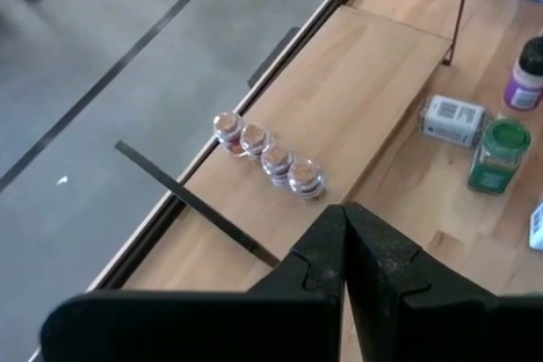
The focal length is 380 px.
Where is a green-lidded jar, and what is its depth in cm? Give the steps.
Pixel: (506, 136)
Opposite edges: (478, 147), (517, 166)
Size in the image = sqrt((517 - 478)^2 + (166 - 147)^2) = 43 px
Real size: about 4.4 cm
Distance = focal length * real size / size in the image = 380 * 4.4 / 43 = 38.9 cm
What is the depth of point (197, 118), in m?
1.78
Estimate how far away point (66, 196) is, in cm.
171.8
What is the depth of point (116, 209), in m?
1.62
